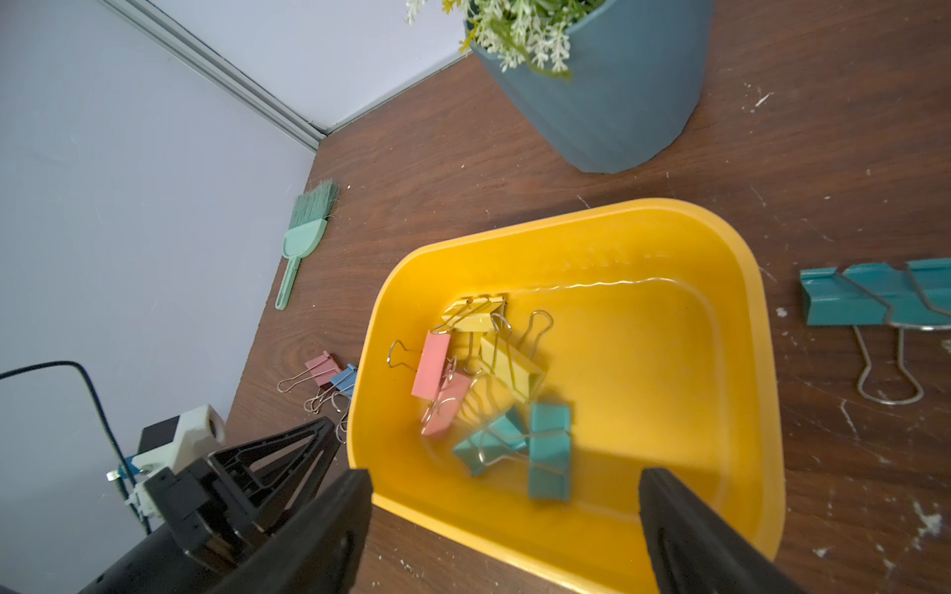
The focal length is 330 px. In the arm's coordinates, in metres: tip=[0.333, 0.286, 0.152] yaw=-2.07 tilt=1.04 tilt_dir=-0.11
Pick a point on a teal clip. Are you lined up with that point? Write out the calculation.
Teal clip: at (875, 299)
Spot straight below the gripper: (615, 484)
Gap right in the picture: about 0.130 m
Gap up in the picture: about 0.071 m
Picture right, in the arm's axes = (cos(yaw), sin(yaw)) = (cos(-2.07), sin(-2.07)) = (-0.479, -0.878)
Picture up, in the arm's axes = (-sin(yaw), cos(yaw)) = (0.878, -0.479)
Move = gap right * picture right + gap up * picture up = 0.130 * (-0.479, -0.878) + 0.071 * (0.878, -0.479) = (0.000, -0.148) m
New position = tip + move = (0.333, 0.286) + (0.000, -0.148) = (0.333, 0.138) m
Distance to move = sqrt(0.000^2 + (-0.148)^2) = 0.148 m
Lined up (within 0.02 m)? 0.148 >= 0.02, so no
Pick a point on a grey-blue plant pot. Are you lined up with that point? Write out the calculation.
Grey-blue plant pot: at (607, 103)
Spot straight below the gripper: (615, 484)
Gap right in the picture: about 0.045 m, after correcting for the viewing angle (in raw pixels, the point is left of the landing spot)
Gap up in the picture: about 0.178 m
Picture right, in the arm's axes = (cos(yaw), sin(yaw)) = (cos(-2.07), sin(-2.07)) = (-0.479, -0.878)
Picture up, in the arm's axes = (-sin(yaw), cos(yaw)) = (0.878, -0.479)
Move = gap right * picture right + gap up * picture up = 0.045 * (-0.479, -0.878) + 0.178 * (0.878, -0.479) = (0.135, -0.125) m
New position = tip + move = (0.333, 0.286) + (0.135, -0.125) = (0.468, 0.161) m
Distance to move = sqrt(0.135^2 + (-0.125)^2) = 0.184 m
Lined up (within 0.02 m)? 0.184 >= 0.02, so no
